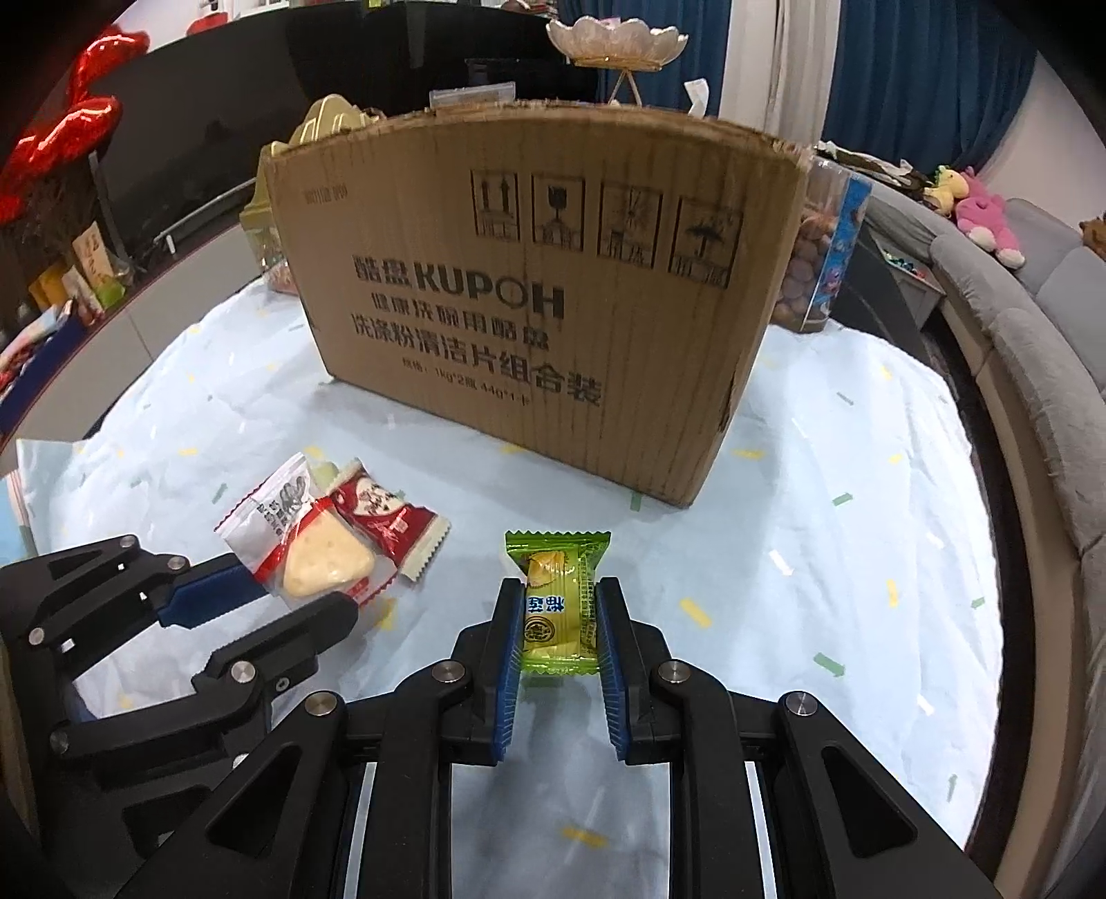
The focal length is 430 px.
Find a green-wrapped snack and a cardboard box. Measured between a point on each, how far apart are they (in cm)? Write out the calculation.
Green-wrapped snack: at (558, 563), depth ≈ 11.8 cm
Cardboard box: at (562, 282), depth ≈ 12.6 cm
Difference in the image plane ≈ 8.6 cm
Depth difference = 12.6 − 11.8 = 0.8 cm
Straight-line distance = √(difference in the image plane² + depth difference²) = √(8.6² + 0.8²) = 8.6 cm
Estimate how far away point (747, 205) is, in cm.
8.3
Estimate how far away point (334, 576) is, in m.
0.123
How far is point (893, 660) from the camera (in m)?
0.136
